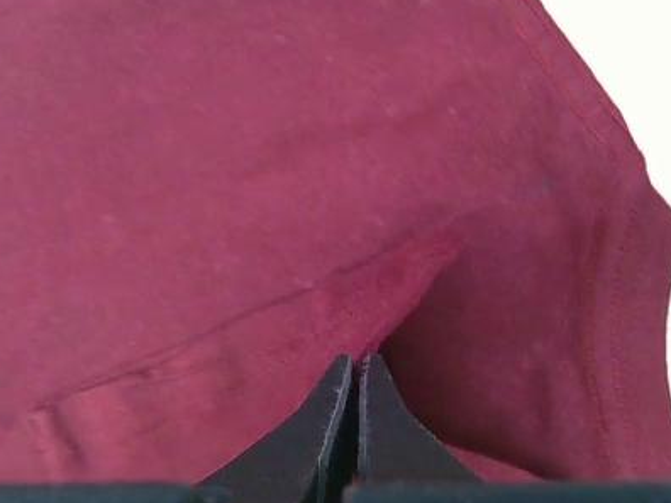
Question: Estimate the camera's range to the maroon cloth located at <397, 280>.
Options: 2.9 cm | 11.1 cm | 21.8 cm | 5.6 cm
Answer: 21.8 cm

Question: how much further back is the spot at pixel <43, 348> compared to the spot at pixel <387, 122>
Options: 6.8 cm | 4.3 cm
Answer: 4.3 cm

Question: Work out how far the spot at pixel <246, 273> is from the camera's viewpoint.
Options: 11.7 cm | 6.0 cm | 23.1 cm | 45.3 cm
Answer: 23.1 cm

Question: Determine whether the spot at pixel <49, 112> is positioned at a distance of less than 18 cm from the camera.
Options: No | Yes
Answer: No

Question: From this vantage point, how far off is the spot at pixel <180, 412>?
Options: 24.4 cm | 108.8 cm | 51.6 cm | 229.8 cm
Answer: 24.4 cm

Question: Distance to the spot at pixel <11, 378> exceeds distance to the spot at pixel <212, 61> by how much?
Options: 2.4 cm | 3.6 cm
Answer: 3.6 cm

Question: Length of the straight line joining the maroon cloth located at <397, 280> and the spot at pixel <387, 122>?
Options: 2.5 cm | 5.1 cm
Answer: 5.1 cm

